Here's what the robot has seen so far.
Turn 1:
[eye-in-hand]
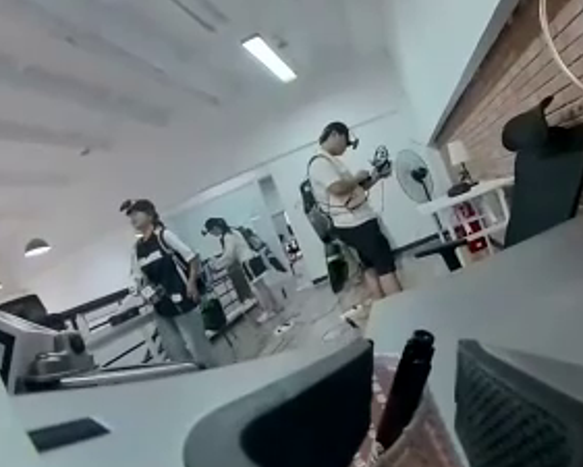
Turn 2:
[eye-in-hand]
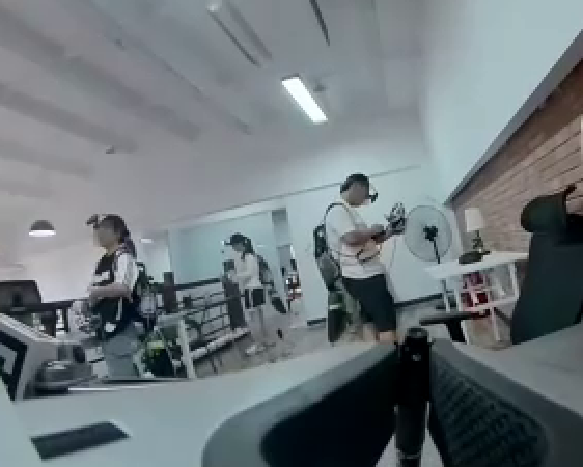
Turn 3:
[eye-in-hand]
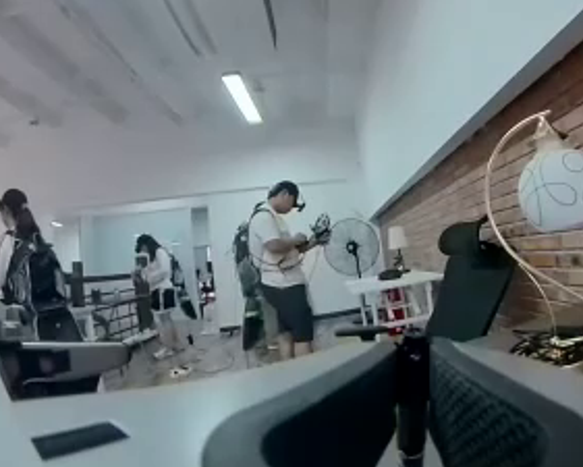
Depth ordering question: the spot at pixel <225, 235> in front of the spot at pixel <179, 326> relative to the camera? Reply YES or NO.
NO
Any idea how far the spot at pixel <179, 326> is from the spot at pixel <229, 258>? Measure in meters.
Roughly 1.25 metres
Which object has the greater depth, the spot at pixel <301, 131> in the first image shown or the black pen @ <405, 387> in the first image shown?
The spot at pixel <301, 131> in the first image shown
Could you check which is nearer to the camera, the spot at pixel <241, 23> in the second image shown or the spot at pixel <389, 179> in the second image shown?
The spot at pixel <241, 23> in the second image shown
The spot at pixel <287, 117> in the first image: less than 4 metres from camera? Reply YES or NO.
NO
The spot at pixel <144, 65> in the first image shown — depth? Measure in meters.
Roughly 3.73 metres
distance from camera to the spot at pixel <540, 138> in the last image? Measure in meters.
Roughly 0.35 metres
